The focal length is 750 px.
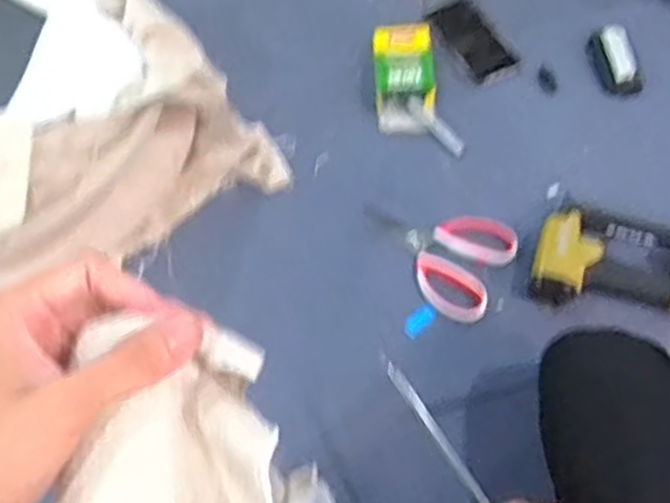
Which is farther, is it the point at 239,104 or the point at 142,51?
the point at 239,104

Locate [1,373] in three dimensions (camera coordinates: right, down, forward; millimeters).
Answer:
(-132, 48, 305)

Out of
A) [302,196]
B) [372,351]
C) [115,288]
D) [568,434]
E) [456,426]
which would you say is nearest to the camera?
[115,288]

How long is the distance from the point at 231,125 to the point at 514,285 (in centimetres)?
41.4

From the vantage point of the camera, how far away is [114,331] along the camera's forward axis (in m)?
0.33

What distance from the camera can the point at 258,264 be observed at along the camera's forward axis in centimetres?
88.1

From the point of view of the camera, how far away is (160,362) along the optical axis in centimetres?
31.5

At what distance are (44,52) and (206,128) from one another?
0.699ft

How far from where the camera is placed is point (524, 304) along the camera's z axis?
832 mm

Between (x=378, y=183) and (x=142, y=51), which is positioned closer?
(x=142, y=51)

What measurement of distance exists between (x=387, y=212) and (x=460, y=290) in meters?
0.14

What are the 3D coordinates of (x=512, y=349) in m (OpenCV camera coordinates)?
(0.188, 0.103, 0.796)

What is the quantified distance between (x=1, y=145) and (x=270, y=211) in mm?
316

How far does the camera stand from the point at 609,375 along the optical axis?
2.053ft

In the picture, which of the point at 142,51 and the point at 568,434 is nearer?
the point at 568,434

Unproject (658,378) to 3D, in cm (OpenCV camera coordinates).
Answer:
(27.0, 10.5, 62.6)

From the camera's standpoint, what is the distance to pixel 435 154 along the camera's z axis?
0.95 m

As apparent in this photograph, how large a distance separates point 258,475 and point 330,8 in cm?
91.6

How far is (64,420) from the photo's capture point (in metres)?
0.29

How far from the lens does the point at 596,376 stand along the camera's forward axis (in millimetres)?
628

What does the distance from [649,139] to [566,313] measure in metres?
0.32

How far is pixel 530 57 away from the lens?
1012 mm

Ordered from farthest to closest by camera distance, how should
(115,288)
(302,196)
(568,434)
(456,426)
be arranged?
(302,196)
(456,426)
(568,434)
(115,288)
